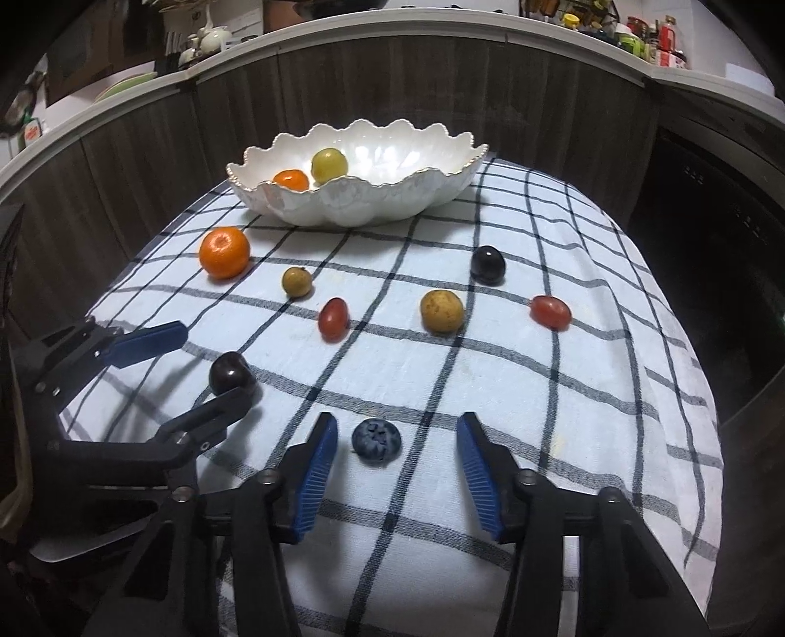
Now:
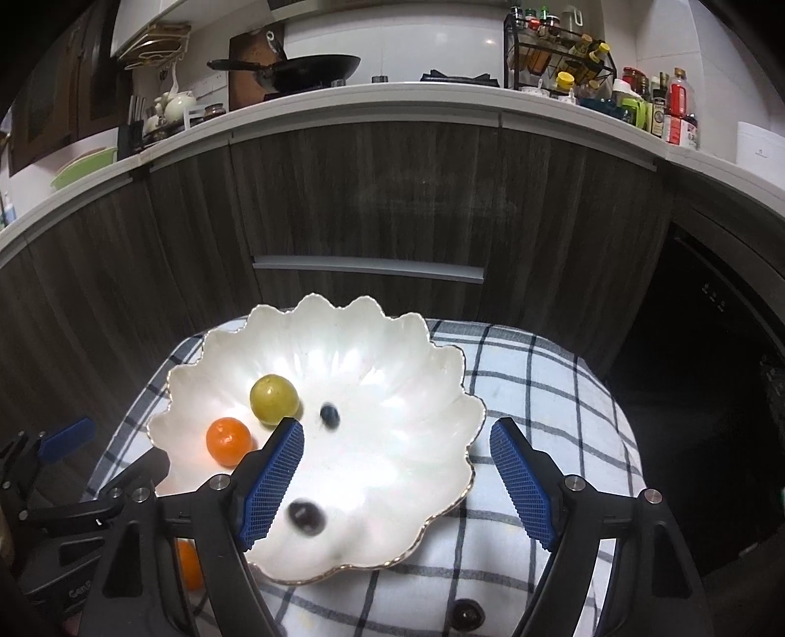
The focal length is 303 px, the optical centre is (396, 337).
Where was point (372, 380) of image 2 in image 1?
[404, 167]
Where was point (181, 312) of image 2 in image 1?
hidden
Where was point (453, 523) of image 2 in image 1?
[470, 226]
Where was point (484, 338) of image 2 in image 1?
[492, 162]
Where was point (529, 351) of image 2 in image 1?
[527, 171]
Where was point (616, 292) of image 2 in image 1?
[615, 185]
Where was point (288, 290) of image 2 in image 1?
hidden
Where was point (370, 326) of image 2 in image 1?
[404, 135]
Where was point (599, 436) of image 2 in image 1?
[587, 212]
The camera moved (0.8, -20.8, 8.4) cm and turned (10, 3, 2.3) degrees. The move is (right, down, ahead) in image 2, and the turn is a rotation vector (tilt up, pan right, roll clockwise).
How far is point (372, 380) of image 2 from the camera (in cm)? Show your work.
Same point in image 1: (404, 167)
Lens distortion: too large to triangulate
Depth ~ 31.3 cm
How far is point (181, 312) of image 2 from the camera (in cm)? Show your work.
Same point in image 1: hidden, so can't triangulate
Depth ~ 88.3 cm
